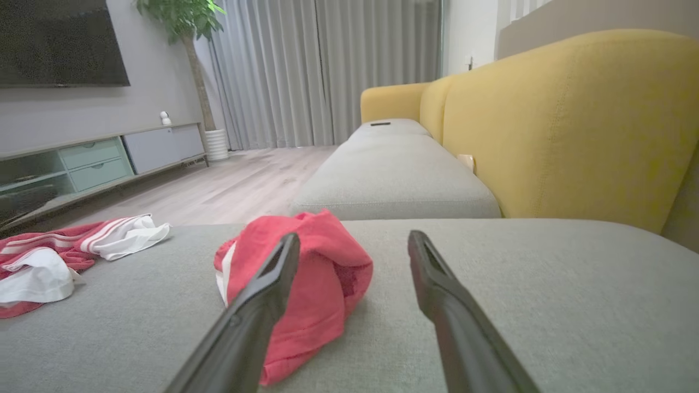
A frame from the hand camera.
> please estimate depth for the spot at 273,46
~350 centimeters
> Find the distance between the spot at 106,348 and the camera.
~25 centimeters
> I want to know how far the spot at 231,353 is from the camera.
~6 centimeters
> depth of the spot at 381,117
~287 centimeters
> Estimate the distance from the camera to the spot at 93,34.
~204 centimeters
